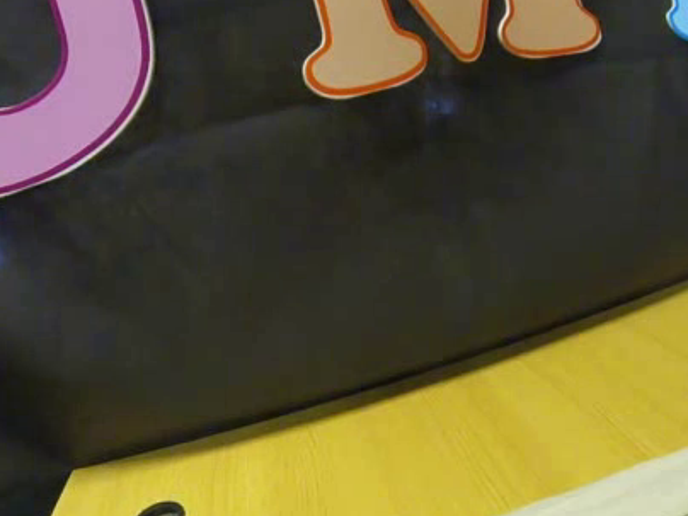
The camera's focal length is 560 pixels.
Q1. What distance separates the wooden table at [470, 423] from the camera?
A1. Around 46.8 centimeters

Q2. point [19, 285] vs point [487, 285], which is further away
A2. Point [487, 285]

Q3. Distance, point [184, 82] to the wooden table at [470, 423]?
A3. Around 41.6 centimeters

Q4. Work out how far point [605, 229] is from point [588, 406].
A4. Around 22.4 centimeters

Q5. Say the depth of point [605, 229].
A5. Around 54.4 centimeters

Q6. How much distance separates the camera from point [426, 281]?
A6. Around 52.0 centimeters

